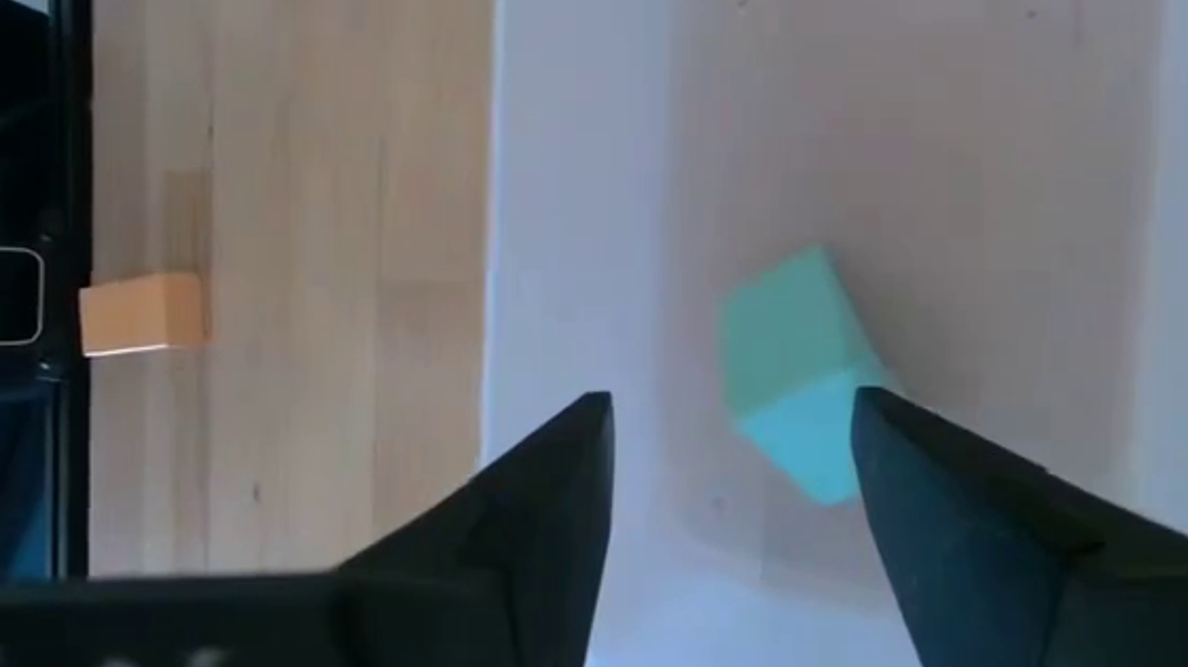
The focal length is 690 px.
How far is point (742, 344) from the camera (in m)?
0.170
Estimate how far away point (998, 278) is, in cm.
15.9
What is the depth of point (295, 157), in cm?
26.2
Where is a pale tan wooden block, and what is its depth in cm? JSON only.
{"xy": [138, 312], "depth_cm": 28.5}
